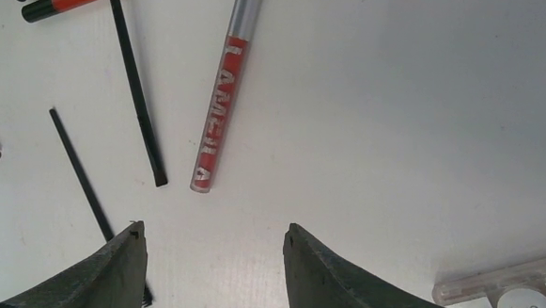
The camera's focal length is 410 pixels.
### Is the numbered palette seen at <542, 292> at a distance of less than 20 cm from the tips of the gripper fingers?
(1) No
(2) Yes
(2) Yes

